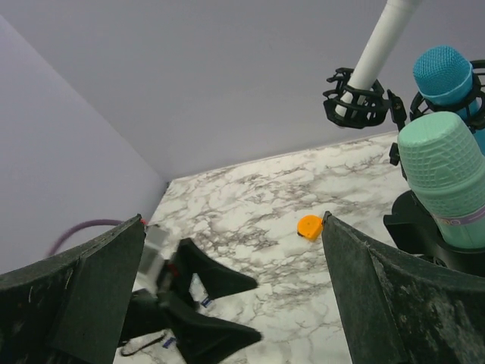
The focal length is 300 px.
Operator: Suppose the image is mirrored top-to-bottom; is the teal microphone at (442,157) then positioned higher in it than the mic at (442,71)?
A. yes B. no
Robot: A.
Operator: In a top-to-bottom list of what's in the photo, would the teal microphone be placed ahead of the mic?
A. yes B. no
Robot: B.
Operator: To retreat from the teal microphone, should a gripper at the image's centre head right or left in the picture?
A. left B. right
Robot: A.
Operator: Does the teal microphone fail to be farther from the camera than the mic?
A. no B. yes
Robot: B.
